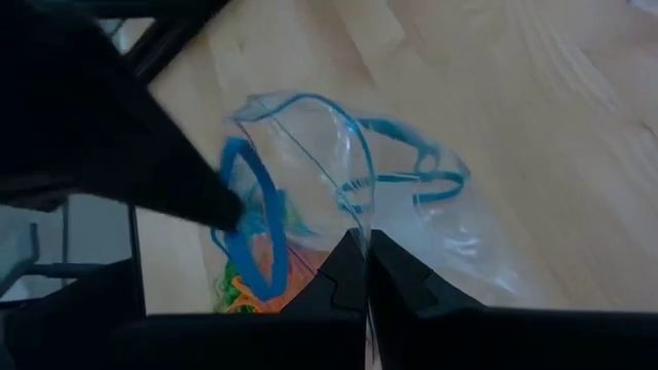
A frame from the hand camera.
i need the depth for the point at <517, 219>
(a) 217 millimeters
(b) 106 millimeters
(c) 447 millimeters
a
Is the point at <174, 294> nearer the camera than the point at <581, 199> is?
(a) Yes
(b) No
b
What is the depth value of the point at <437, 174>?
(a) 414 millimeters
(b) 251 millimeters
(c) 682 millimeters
b
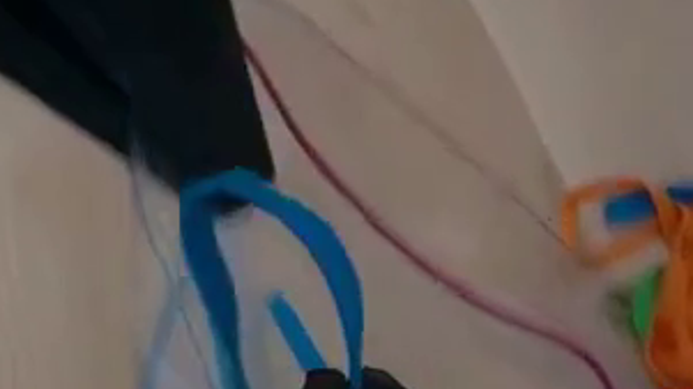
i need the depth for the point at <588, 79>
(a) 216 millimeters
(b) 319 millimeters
b
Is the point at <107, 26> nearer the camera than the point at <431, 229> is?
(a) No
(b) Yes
b
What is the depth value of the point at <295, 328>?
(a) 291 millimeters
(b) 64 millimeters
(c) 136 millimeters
a
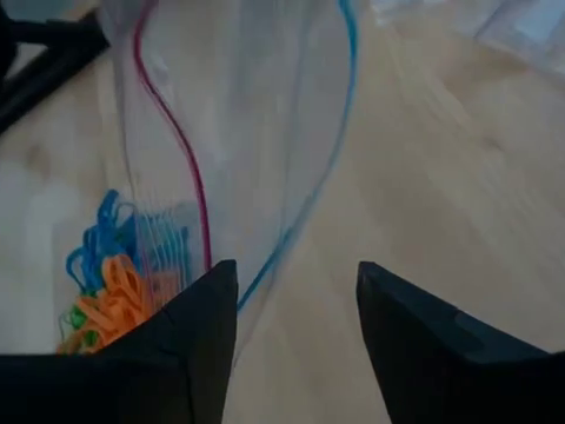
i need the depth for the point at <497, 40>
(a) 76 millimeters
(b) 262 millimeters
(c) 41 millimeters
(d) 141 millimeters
b
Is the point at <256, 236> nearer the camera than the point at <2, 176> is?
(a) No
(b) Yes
b
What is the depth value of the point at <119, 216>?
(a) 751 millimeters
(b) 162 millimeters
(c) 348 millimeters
c
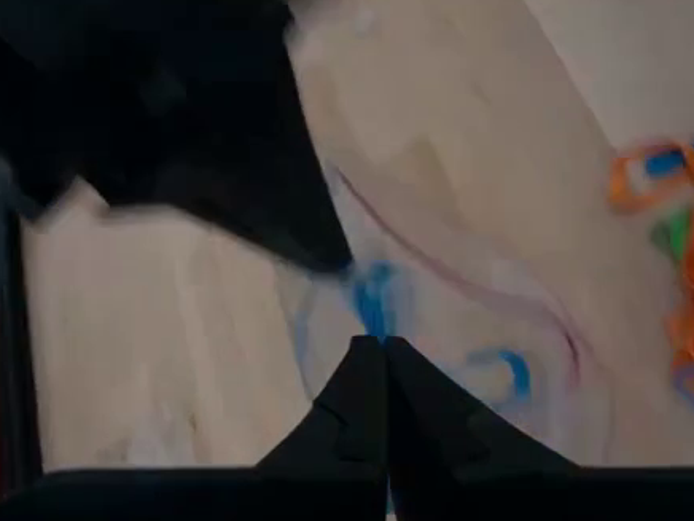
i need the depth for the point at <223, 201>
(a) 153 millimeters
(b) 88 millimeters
a
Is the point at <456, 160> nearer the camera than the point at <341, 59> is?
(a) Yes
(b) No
a
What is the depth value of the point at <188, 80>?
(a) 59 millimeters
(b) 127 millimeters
b
